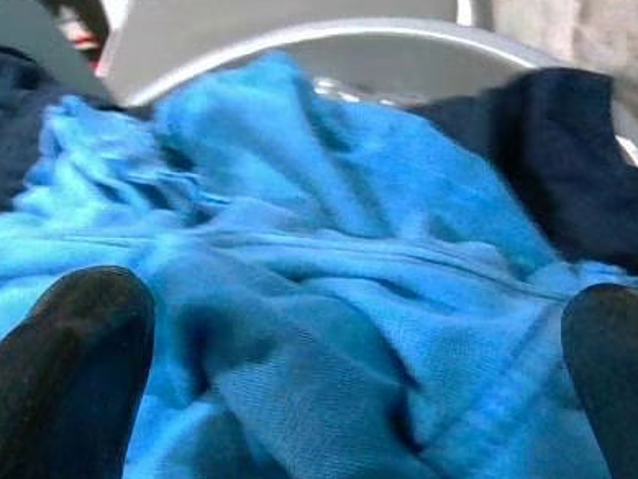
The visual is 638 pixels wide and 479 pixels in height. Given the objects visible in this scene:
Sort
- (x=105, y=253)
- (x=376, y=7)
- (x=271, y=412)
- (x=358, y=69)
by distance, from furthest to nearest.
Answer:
(x=376, y=7) > (x=358, y=69) > (x=105, y=253) > (x=271, y=412)

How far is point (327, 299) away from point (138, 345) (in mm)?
45

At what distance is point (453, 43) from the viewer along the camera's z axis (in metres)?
0.345

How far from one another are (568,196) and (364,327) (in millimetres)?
94

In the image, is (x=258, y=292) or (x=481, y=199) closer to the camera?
(x=258, y=292)

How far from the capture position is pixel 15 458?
6.0 centimetres

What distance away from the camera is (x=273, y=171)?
18.3 cm

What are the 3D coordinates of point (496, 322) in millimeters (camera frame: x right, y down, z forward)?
(34, 16, 128)

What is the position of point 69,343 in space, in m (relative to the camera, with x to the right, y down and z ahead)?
(-0.028, 0.012, 0.074)

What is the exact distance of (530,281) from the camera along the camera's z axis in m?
0.159

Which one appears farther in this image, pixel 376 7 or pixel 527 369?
pixel 376 7

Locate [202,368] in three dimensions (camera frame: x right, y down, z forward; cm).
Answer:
(-2.2, 2.4, 12.4)

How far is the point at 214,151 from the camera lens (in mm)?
198

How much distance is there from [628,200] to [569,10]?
1099 mm

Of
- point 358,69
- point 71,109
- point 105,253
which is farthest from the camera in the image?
point 358,69

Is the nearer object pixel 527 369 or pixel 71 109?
pixel 527 369

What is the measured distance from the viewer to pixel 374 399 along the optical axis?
11.9cm

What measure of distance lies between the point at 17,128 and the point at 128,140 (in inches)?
5.14

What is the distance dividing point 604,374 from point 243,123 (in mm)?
129

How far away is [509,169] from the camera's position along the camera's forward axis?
18.8cm

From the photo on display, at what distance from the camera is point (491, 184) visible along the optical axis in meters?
0.171

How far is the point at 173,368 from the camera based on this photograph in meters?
0.123

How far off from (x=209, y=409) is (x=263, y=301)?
0.022 m
